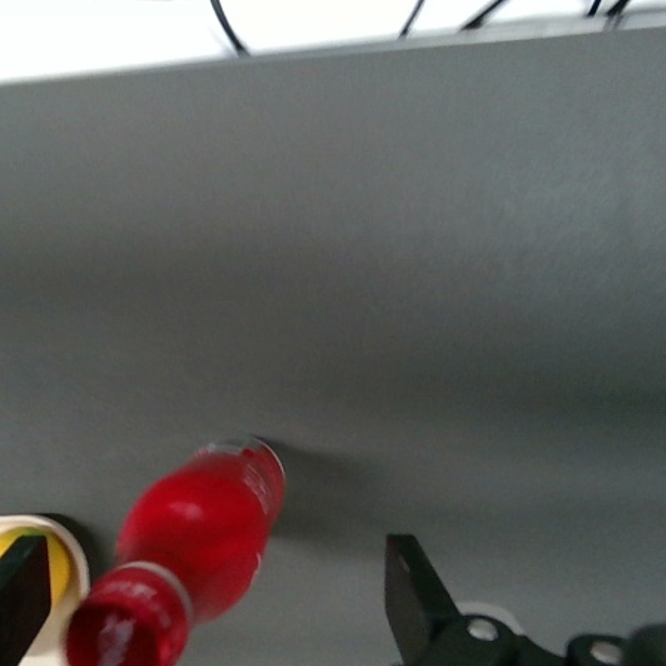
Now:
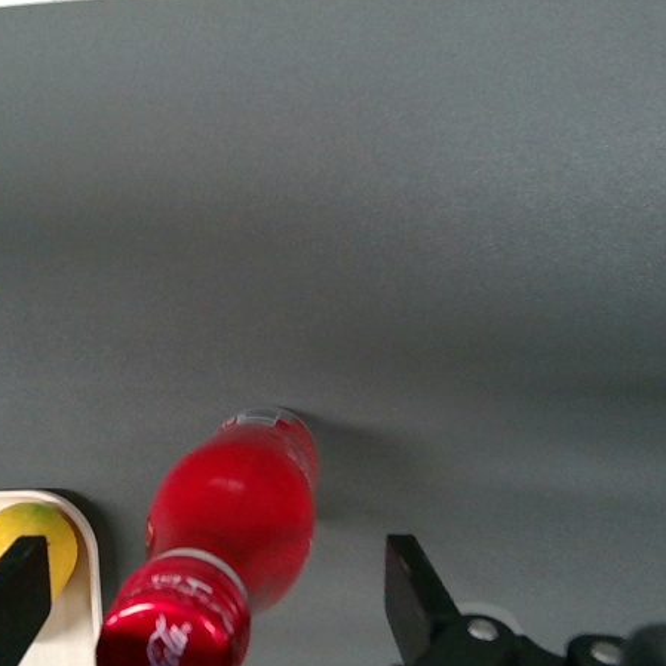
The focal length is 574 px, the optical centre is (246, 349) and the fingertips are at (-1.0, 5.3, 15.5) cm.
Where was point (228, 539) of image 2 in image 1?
[177, 553]
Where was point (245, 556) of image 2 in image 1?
[192, 569]
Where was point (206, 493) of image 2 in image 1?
[165, 513]
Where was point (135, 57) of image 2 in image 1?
[119, 126]
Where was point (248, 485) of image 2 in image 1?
[202, 507]
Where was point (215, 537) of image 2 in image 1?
[166, 552]
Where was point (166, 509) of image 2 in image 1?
[131, 528]
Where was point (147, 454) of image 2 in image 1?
[133, 481]
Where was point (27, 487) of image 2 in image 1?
[22, 512]
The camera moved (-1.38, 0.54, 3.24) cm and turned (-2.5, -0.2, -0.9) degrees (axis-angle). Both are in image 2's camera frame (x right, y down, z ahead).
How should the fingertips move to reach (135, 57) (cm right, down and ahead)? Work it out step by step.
Match in image 1: (119, 126)
Lens distortion: small
Corrected for the turn = (119, 126) rotated by (2.5, 0.2, 0.9) degrees = (123, 95)
Parallax in y = 95 - 57 = 38 px
Pixels from centre = 95 - 349 = -254 px
Depth = (focal length · move down - pixels from centre · move ahead) / parallax = (574 · 0.54 - (-254) · 3.24) / 38 = (309.96 - (-822.96)) / 38 = 1132.92 / 38 = 29.8 cm
Right of the camera ≈ -5.8 cm
Down from the camera ≈ -15.4 cm
Offset = (right, down, depth) - fingertips = (-5.8, -15.4, 29.8) - (-1.0, 5.3, 15.5) = (-4.8, -20.7, 14.3) cm
Would the fingertips close on that exact spot? no
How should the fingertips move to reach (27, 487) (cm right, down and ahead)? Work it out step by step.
Match in image 1: (22, 512)
Lens distortion: small
Corrected for the turn = (22, 512) rotated by (2.5, 0.2, 0.9) degrees = (24, 482)
Parallax in y = 482 - 487 = -5 px, too small to triangulate
Depth ≈ 29.7 cm
Right of the camera = (x - centre x) · depth / focal length = (27 - 246) · 29.7 / 574 = -11.3 cm
Down from the camera = (y - centre y) · depth / focal length = (487 - 349) · 29.7 / 574 = 7.1 cm
Offset = (right, down, depth) - fingertips = (-11.3, 7.1, 29.7) - (-1.0, 5.3, 15.5) = (-10.3, 1.8, 14.2) cm
Would the fingertips close on that exact spot? no
